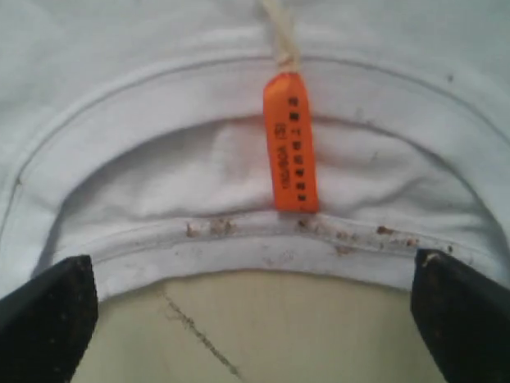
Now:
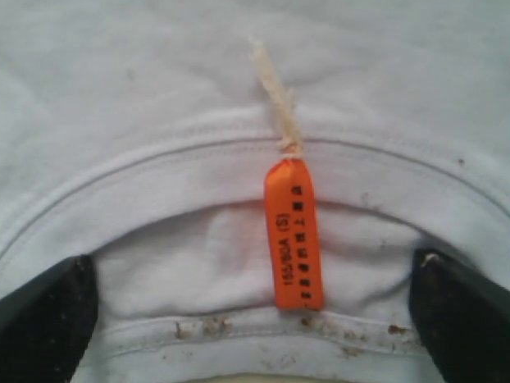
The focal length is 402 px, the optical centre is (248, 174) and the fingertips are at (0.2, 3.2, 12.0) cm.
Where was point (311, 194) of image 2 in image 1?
[307, 106]
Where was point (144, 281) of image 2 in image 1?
[156, 188]
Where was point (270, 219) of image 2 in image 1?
[268, 128]
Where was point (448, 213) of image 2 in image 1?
[436, 127]
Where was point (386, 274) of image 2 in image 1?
[377, 182]
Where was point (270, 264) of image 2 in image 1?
[269, 170]
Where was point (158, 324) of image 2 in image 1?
[170, 224]
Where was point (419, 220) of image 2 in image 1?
[409, 133]
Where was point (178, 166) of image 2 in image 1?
[184, 83]
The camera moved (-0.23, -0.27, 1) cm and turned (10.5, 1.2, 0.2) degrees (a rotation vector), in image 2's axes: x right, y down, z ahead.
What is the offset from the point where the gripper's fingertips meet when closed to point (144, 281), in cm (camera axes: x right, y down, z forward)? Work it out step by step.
In image 1: (156, 188)
Lens distortion: small
Without the rotation = (156, 188) rotated by (-10.5, -1.2, -0.2) degrees = (145, 264)
Disparity in y = 264 - 281 = -17 px
Pixels from centre = 264 - 174 = 90 px
Depth = (focal length * move down - pixels from centre * move ahead) / disparity = (402 * (-0.27) - 90 * 1) / (-17) = (-108.54 - 90) / (-17) = -198.54 / (-17) = 11.7 cm
Right of the camera = (x - centre x) * depth / focal length = (144 - 248) * 11.7 / 402 = -3.0 cm
Down from the camera = (y - centre y) * depth / focal length = (281 - 174) * 11.7 / 402 = 3.1 cm
Offset = (right, down, depth) - fingertips = (-3.0, 3.1, 11.7) - (0.2, 3.2, 12.0) = (-3.2, -0.1, -0.3) cm
Between the fingers? maybe
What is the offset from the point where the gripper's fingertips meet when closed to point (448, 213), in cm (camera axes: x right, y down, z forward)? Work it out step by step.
In image 1: (436, 127)
Lens distortion: small
Without the rotation = (436, 127) rotated by (-10.5, -1.2, -0.2) degrees = (425, 200)
Disparity in x = 425 - 448 = -23 px
Pixels from centre = 425 - 248 = 177 px
Depth = (focal length * move right - pixels from centre * move ahead) / disparity = (402 * (-0.23) - 177 * 1) / (-23) = (-92.46 - 177) / (-23) = -269.46 / (-23) = 11.7 cm
Right of the camera = (x - centre x) * depth / focal length = (448 - 248) * 11.7 / 402 = 5.8 cm
Down from the camera = (y - centre y) * depth / focal length = (213 - 174) * 11.7 / 402 = 1.1 cm
Offset = (right, down, depth) - fingertips = (5.8, 1.1, 11.7) - (0.2, 3.2, 12.0) = (5.6, -2.1, -0.3) cm
Between the fingers? no
